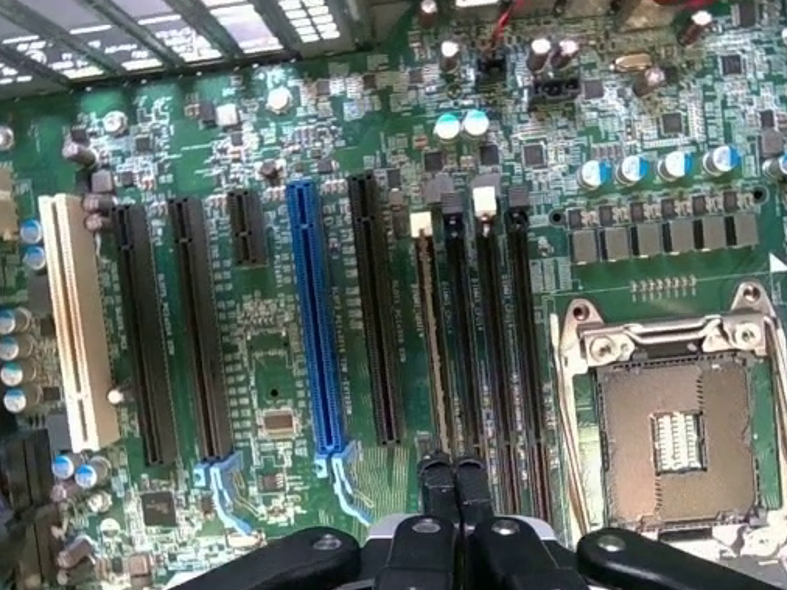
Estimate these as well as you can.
The picture puts the ram at a depth of 0.206 meters.
Looking through the camera, the empty processor socket is about 0.204 meters away.
The empty processor socket has a width of 0.047 meters.
